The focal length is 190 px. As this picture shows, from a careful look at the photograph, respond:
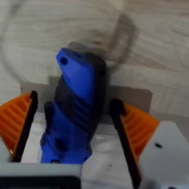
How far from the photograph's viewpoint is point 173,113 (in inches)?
8.19

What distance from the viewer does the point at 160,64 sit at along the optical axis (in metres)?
0.185

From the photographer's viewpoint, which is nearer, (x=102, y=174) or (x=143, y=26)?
(x=143, y=26)

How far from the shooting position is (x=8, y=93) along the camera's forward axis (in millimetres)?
207

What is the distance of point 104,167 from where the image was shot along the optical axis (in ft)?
0.823

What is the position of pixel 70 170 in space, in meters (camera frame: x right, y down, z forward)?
(-0.014, 0.044, 0.110)

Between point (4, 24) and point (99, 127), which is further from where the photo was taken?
point (99, 127)

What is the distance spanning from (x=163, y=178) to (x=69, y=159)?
126 mm

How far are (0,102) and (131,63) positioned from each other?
15.2 cm

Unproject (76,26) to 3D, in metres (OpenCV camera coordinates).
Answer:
(-0.016, -0.061, 0.171)

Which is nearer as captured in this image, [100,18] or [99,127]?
[100,18]

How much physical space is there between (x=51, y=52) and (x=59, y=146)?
94 millimetres

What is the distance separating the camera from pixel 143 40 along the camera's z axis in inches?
6.89

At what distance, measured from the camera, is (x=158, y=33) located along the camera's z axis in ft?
0.563

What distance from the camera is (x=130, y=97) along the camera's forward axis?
0.664 feet

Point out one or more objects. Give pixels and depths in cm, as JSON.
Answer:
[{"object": "handle", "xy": [78, 79], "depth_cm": 15.6}]

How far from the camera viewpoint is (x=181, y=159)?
114mm

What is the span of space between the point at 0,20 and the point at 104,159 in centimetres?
19.6
